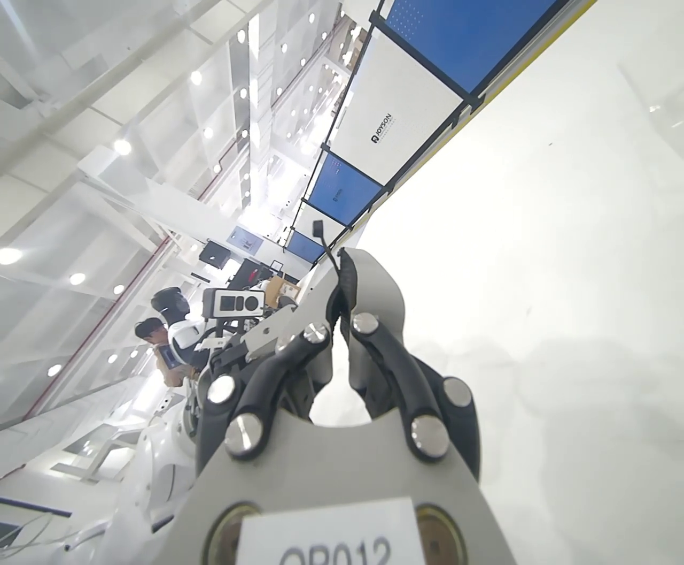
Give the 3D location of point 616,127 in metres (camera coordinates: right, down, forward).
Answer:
(0.206, -0.107, 0.184)

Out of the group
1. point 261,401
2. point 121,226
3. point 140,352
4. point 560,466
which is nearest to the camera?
point 261,401

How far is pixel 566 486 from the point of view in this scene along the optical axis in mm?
111

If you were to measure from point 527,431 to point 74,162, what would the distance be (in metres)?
7.575

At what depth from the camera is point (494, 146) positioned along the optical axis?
327 millimetres

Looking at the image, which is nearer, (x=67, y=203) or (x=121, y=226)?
(x=67, y=203)

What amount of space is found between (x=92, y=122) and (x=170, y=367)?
21.016ft

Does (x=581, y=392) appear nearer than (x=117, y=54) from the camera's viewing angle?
Yes

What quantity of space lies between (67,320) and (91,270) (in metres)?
1.392

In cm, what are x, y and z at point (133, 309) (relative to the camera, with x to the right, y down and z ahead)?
(-599.7, 114.8, 664.5)

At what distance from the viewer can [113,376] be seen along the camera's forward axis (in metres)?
6.653

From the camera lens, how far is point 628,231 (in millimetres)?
143

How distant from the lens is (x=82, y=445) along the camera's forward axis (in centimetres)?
575.4

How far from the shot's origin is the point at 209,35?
542.3 centimetres

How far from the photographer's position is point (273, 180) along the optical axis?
7226 millimetres

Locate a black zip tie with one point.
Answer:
[319,228]

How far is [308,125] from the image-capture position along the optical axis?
7.414 m

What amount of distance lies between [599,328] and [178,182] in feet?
27.394
